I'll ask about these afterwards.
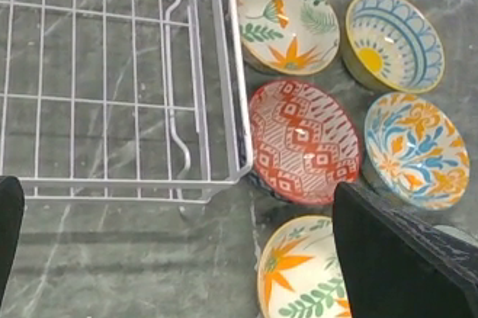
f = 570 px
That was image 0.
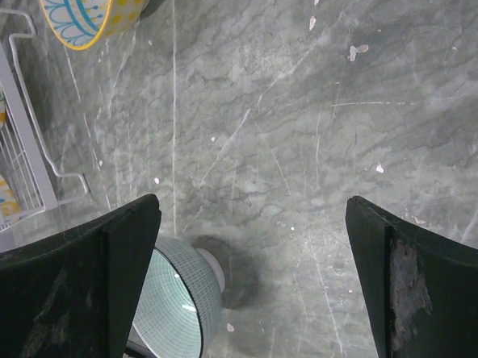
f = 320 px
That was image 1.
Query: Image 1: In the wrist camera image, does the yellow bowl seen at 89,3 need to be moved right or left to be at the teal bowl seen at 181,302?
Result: right
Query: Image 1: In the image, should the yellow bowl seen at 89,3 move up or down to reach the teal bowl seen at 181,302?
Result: down
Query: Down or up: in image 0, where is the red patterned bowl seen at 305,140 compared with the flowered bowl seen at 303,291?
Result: up
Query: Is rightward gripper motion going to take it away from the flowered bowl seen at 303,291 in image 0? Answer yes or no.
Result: no
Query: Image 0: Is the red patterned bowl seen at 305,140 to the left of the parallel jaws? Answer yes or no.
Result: no
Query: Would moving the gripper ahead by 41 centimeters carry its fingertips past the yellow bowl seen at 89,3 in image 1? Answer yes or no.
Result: yes
